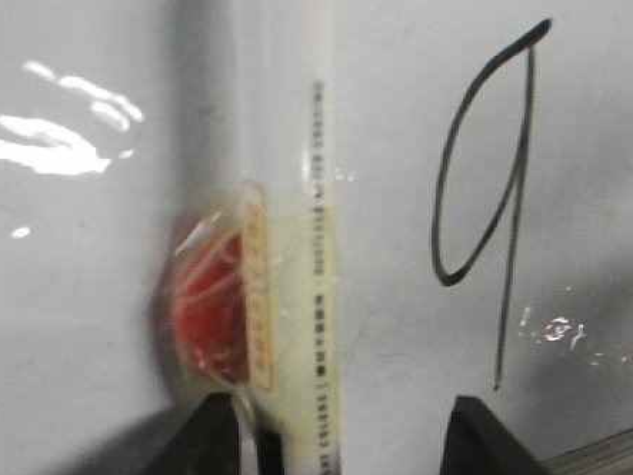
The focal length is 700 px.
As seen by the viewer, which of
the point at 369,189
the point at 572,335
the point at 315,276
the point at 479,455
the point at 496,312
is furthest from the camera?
the point at 572,335

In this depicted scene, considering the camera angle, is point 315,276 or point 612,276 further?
point 612,276

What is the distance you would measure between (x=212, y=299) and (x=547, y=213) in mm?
109

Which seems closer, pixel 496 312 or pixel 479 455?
pixel 479 455

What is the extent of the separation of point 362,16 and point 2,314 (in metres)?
0.09

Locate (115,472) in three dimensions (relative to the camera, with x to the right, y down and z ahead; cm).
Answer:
(-3.8, 4.4, 13.4)

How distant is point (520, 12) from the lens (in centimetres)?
16.7

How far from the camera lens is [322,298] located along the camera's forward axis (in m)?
0.12

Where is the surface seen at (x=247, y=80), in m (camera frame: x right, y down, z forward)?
(-0.010, -0.023, 0.107)

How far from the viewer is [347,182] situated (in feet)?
0.49

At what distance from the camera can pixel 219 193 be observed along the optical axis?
0.13 meters

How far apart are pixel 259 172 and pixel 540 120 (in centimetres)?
10.0

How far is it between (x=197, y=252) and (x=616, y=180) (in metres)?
0.14

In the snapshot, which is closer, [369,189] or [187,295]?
[187,295]

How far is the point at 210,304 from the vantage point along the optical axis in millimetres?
120

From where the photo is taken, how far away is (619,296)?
0.22 meters

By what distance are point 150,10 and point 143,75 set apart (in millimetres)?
10

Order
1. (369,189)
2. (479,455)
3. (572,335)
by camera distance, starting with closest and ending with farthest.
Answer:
(479,455) < (369,189) < (572,335)

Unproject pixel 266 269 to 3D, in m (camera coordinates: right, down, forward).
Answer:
(-0.008, 0.005, 0.112)

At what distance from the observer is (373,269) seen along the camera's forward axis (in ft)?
0.52

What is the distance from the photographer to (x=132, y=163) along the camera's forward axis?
0.12 m

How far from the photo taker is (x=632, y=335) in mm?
232

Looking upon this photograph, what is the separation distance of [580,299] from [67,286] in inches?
5.95
